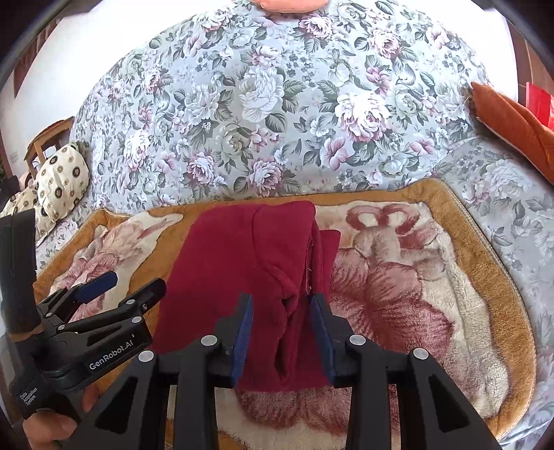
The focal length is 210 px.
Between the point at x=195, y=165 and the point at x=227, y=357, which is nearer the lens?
The point at x=227, y=357.
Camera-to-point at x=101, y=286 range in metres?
0.165 meters.
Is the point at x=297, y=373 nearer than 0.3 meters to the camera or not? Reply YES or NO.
YES.
